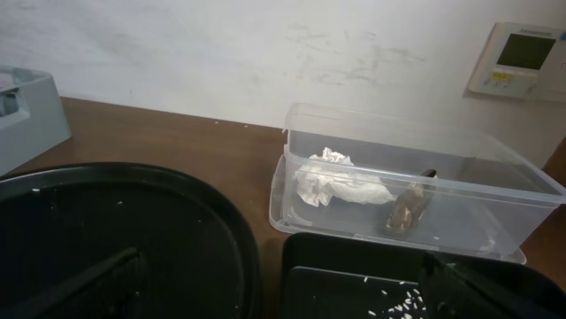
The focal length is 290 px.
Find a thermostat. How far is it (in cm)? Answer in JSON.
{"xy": [519, 71], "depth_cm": 52.6}
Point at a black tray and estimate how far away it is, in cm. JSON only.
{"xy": [85, 211], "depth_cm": 33.8}
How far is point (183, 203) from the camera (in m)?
0.371
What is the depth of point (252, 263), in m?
0.283
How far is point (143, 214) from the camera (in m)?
0.343
